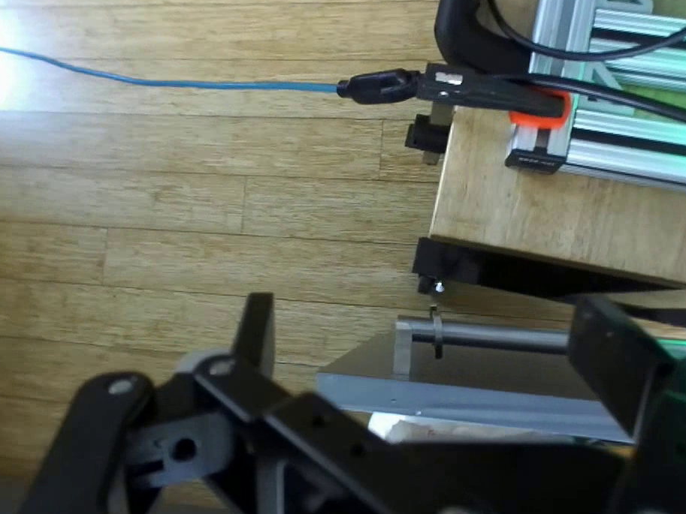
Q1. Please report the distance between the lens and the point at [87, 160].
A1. 123.2 centimetres

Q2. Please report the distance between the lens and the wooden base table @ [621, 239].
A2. 42.4 centimetres

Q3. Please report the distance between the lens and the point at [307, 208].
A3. 117.3 centimetres

